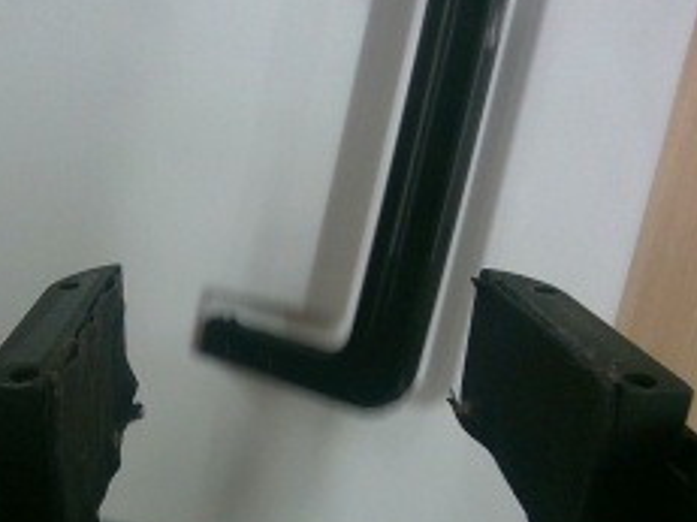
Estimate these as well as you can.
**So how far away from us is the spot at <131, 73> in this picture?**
28.0 centimeters.

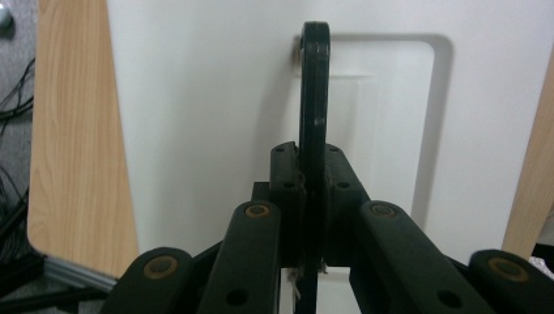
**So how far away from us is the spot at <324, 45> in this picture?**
8.1 centimeters.

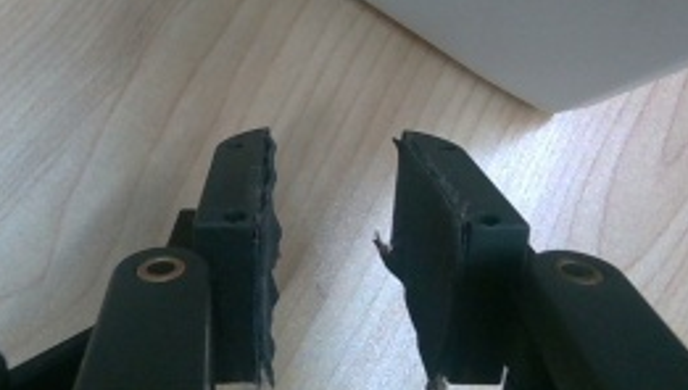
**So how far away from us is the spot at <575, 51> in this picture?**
12.5 centimeters.

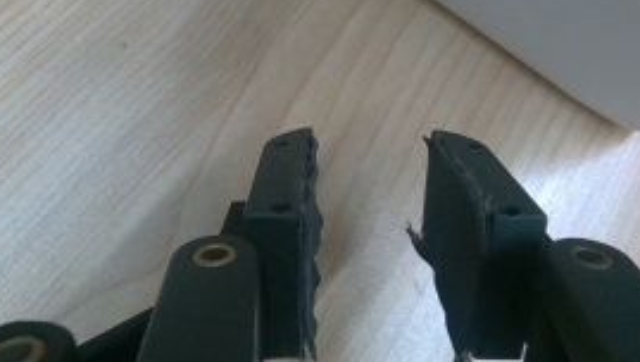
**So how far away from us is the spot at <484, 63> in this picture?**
15.1 centimeters.

